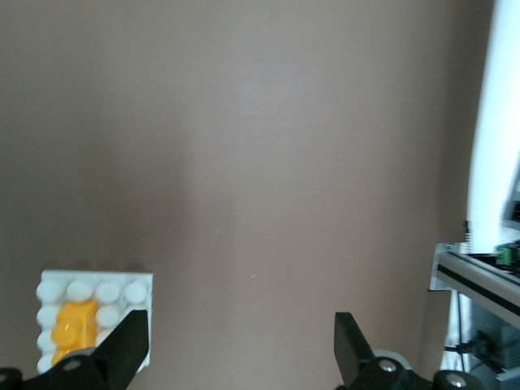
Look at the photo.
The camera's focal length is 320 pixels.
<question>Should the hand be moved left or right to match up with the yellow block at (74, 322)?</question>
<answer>Left</answer>
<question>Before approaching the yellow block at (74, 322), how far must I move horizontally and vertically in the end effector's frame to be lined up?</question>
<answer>Left by 19.6 centimetres / down by 8.9 centimetres</answer>
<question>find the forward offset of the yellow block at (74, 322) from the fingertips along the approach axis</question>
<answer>17.1 centimetres</answer>
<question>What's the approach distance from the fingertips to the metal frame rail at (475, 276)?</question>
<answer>21.9 centimetres</answer>
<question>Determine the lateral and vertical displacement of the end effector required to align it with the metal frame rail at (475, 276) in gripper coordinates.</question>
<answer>Right by 27.4 centimetres / down by 5.4 centimetres</answer>
